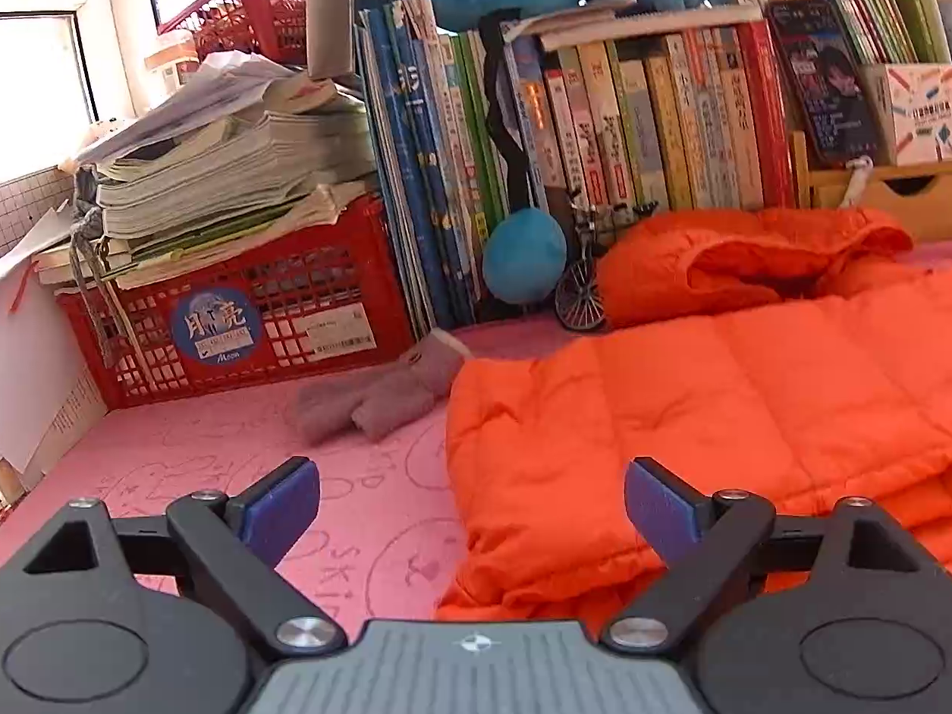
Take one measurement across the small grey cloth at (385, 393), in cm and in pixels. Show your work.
Real span: about 12.7 cm
Opposite edges: (297, 432), (463, 360)
Span in pixels = sqrt((463 - 297)^2 + (432 - 360)^2) = 181 px
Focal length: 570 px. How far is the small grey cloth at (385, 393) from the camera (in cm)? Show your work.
Distance from the camera = focal length * real span / span in pixels = 570 * 12.7 / 181 = 40.0 cm
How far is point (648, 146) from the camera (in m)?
0.49
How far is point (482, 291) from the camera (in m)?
0.48
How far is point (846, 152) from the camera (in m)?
0.41
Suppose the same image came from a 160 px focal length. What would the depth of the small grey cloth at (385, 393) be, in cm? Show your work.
Distance from the camera = focal length * real span / span in pixels = 160 * 12.7 / 181 = 11.2 cm
